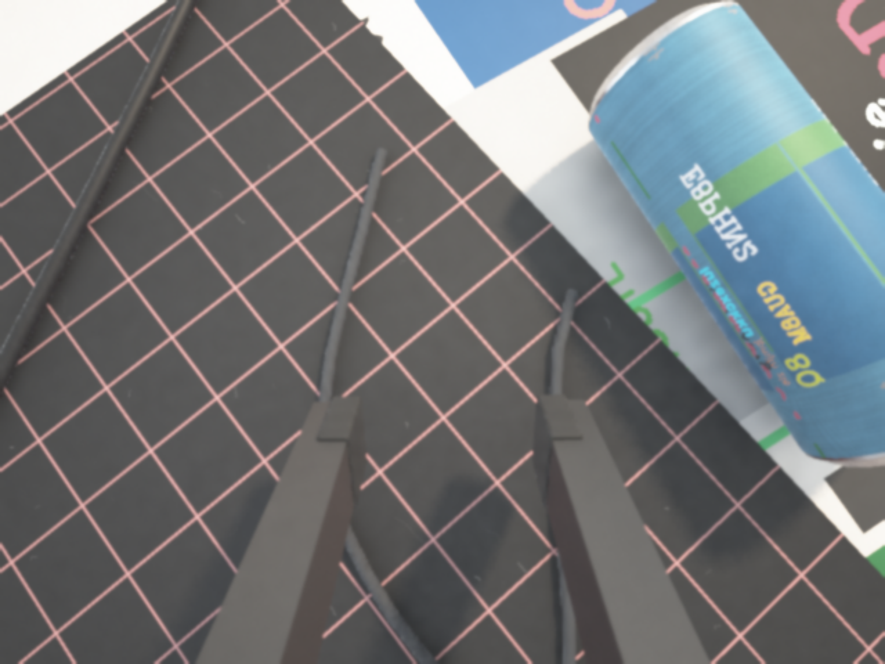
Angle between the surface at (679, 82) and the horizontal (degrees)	32
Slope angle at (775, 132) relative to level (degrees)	6
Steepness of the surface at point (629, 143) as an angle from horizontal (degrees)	76
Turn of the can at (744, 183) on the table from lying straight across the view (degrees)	61
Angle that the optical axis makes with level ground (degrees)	80
